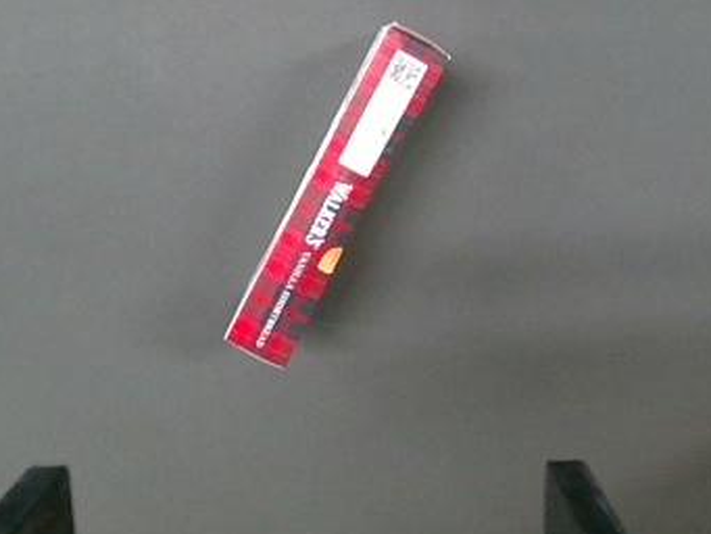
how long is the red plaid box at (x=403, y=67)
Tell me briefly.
Judging from the image, the red plaid box at (x=403, y=67) is about 21.7 cm long.

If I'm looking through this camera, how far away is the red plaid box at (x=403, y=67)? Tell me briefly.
The z-distance from the camera to the red plaid box at (x=403, y=67) is 46.1 cm.

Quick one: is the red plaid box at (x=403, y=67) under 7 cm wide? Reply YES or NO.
YES

